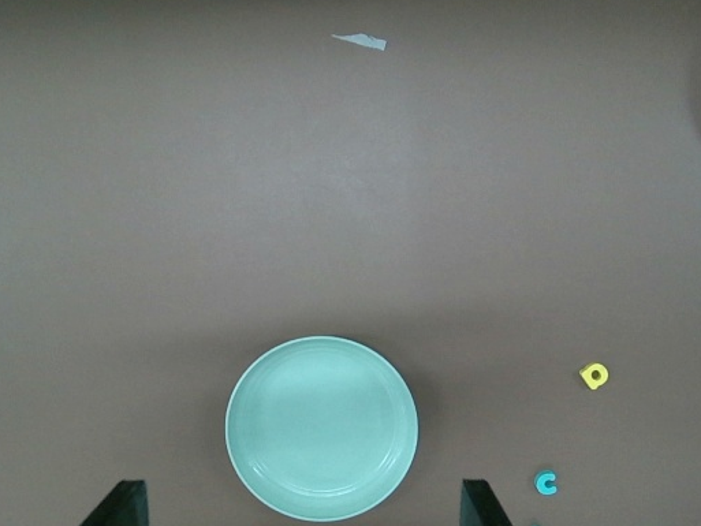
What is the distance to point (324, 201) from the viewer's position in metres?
0.550

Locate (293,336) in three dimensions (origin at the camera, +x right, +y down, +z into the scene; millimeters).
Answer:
(-61, 78, 556)

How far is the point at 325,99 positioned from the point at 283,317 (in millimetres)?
228

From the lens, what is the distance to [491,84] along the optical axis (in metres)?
0.548

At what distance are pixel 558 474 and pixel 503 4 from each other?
1.628 ft

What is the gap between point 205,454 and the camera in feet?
1.832

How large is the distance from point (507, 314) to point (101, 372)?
0.436 m

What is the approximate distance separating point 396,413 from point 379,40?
0.382 meters

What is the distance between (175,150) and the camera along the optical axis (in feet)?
1.783

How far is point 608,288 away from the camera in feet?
1.842

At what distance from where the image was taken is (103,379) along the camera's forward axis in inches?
21.75

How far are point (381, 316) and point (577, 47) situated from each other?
0.337m

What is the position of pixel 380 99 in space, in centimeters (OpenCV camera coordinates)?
(3.0, -16.5, 54.6)

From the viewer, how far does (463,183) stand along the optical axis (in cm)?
55.3

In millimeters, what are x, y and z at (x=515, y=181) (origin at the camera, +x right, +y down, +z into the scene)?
(170, -84, 554)

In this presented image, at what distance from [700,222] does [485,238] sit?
22.6 cm

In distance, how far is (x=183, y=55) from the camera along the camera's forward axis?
53.9 cm

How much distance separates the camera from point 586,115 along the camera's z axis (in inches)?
21.75
